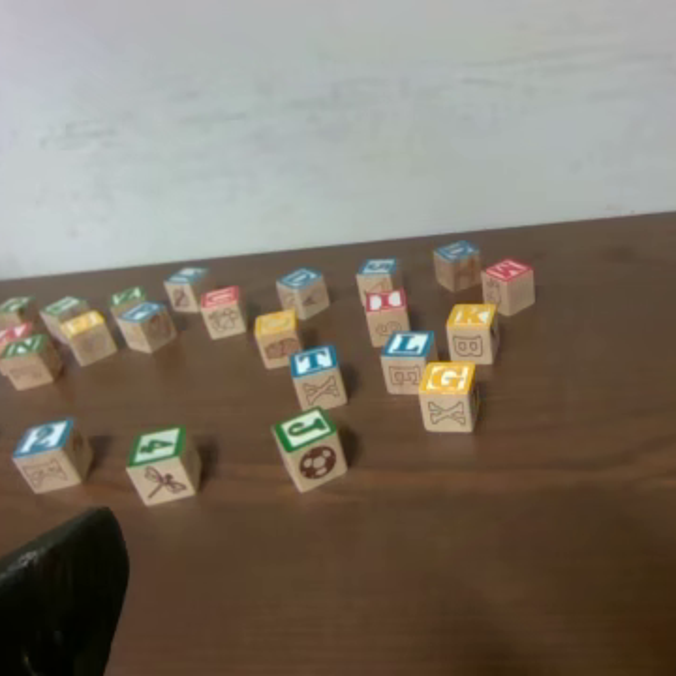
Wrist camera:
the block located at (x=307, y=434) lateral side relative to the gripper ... left
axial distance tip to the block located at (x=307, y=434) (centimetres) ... 20.7
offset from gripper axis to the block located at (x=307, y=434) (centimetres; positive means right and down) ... [-6.3, 11.5]
